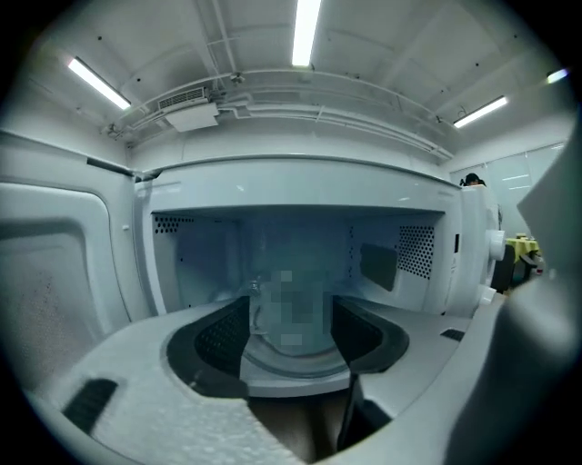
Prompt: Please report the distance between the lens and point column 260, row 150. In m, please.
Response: 2.21

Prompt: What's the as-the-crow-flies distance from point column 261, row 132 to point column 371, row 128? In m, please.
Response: 2.03

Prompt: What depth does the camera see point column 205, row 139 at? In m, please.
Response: 2.11

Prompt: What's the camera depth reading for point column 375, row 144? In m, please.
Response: 2.36

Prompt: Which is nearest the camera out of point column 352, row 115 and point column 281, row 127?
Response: point column 352, row 115

